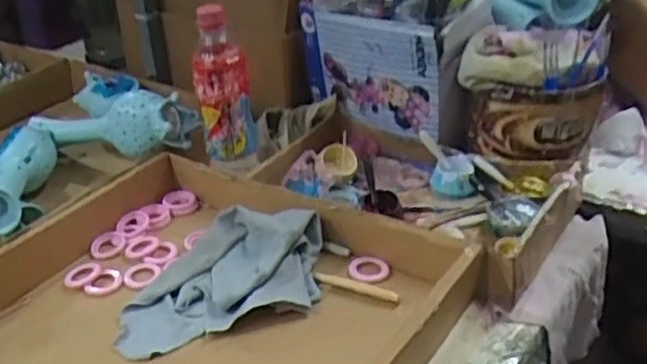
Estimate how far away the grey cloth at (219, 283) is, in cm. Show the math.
Edge pixels: (122, 310), (322, 247)
Real size ≈ 19.1 cm
Apparent size = sqrt((322 - 122)^2 + (310 - 247)^2) = 210 px
Focal length ≈ 670 px
Depth = focal length * real size / apparent size = 670 * 19.1 / 210 = 60.9 cm
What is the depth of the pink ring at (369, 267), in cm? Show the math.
Edge pixels: (348, 265), (390, 273)
Real size ≈ 4.1 cm
Apparent size = sqrt((390 - 348)^2 + (273 - 265)^2) = 43 px
Depth = focal length * real size / apparent size = 670 * 4.1 / 43 = 63.9 cm
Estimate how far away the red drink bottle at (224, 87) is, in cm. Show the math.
Edge pixels: (209, 3), (234, 173)
Real size ≈ 18.7 cm
Apparent size = sqrt((234 - 209)^2 + (173 - 3)^2) = 172 px
Depth = focal length * real size / apparent size = 670 * 18.7 / 172 = 72.8 cm
